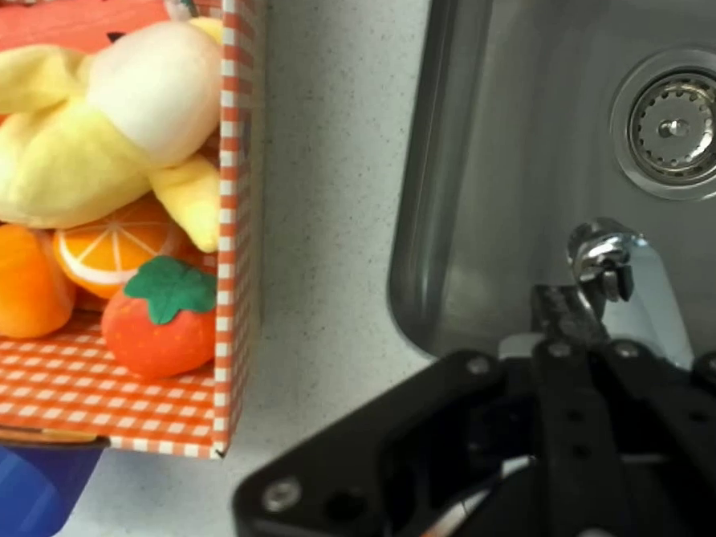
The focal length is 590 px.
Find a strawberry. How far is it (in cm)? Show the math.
Position in the image: (160, 313)
Edge pixels: (157, 378), (159, 256)
Span in the image = √((159 − 157)² + (378 − 256)²) = 122 px
Real span ≈ 5.4 cm
Depth = focal length × real span ÷ span in the image = 590 × 5.4 ÷ 122 = 26.1 cm
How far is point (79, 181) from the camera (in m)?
0.224
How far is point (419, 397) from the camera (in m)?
0.110
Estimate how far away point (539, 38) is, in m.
0.429
